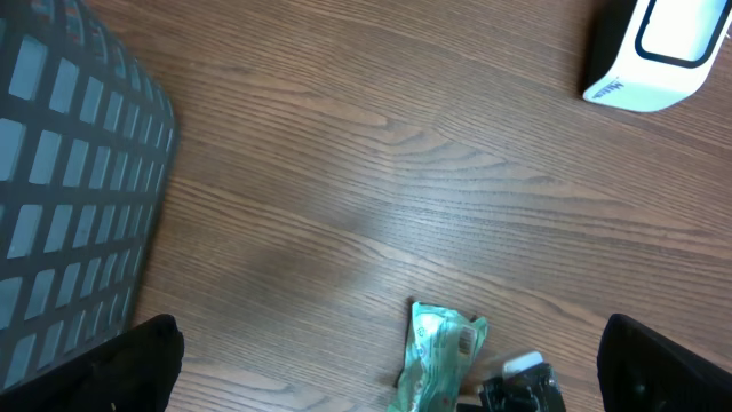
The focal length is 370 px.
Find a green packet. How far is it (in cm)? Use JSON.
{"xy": [446, 338], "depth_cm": 35.4}
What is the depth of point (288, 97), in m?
0.37
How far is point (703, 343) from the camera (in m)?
0.40
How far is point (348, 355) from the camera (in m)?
0.37
